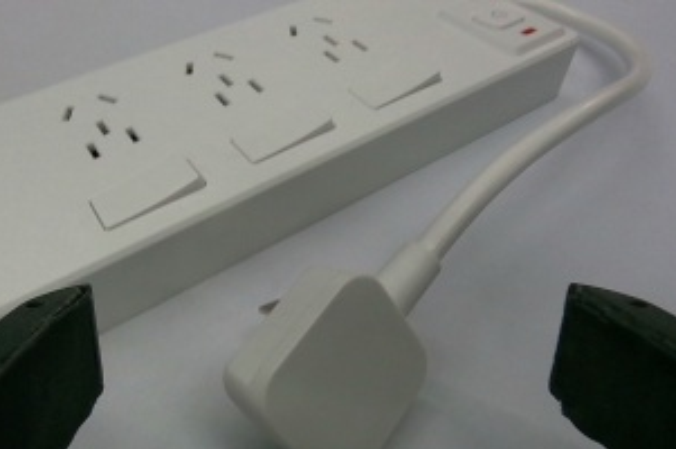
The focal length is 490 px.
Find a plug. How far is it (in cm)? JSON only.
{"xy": [324, 376], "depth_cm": 9.2}
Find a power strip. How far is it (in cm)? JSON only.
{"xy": [135, 173], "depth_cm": 13.7}
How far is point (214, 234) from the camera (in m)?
0.135
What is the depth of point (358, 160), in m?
0.148
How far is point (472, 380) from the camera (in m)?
0.122
